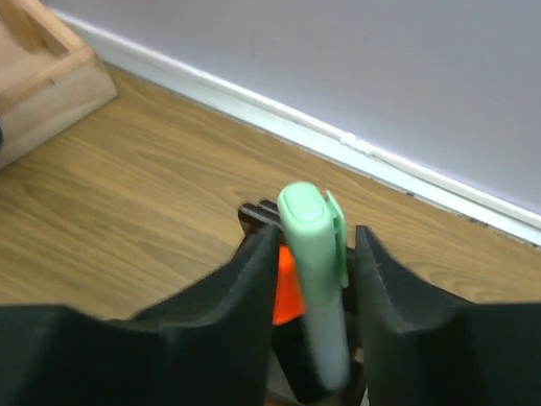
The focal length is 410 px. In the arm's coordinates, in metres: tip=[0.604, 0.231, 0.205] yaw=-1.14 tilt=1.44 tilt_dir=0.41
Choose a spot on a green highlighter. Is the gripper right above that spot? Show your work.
Green highlighter: pixel (305, 216)
Spot straight below the gripper: (316, 235)
Error right in the image: about -0.004 m
Error up in the image: about -0.002 m
Image right, in the arm's axes = (cos(yaw), sin(yaw)) = (cos(-1.14), sin(-1.14)) = (0.418, -0.909)
Image up, in the arm's axes = (-sin(yaw), cos(yaw)) = (0.909, 0.418)
Move = error right * image right + error up * image up = -0.004 * (0.418, -0.909) + (-0.002) * (0.909, 0.418) = (-0.003, 0.003) m
Goal = tip + move = (0.604, 0.231) + (-0.003, 0.003) = (0.601, 0.234) m
Length of the move = sqrt((-0.003)^2 + 0.003^2) = 0.004 m
Lined up (within 0.02 m)? 0.004 < 0.02, so yes
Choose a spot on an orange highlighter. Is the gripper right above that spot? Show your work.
Orange highlighter: pixel (288, 284)
Spot straight below the gripper: (316, 235)
Error right in the image: about -0.009 m
Error up in the image: about -0.015 m
Image right, in the arm's axes = (cos(yaw), sin(yaw)) = (cos(-1.14), sin(-1.14)) = (0.418, -0.909)
Image up, in the arm's axes = (-sin(yaw), cos(yaw)) = (0.909, 0.418)
Move = error right * image right + error up * image up = -0.009 * (0.418, -0.909) + (-0.015) * (0.909, 0.418) = (-0.017, 0.002) m
Goal = tip + move = (0.604, 0.231) + (-0.017, 0.002) = (0.587, 0.233) m
Length of the move = sqrt((-0.017)^2 + 0.002^2) = 0.017 m
Lined up (within 0.02 m)? 0.017 < 0.02, so yes
